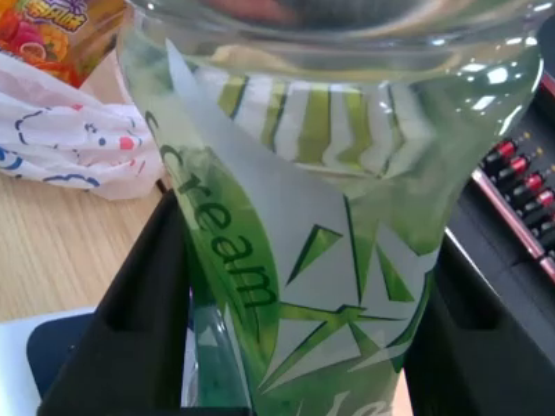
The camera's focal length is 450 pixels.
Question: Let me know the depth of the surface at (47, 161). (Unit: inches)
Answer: 9.8

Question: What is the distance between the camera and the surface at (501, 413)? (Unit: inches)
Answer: 2.7

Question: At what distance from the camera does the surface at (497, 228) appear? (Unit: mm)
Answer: 2055

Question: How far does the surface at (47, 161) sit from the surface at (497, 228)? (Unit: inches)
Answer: 83.4

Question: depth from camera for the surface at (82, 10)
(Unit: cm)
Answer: 25.8

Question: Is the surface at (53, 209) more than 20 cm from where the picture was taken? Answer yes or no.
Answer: Yes.

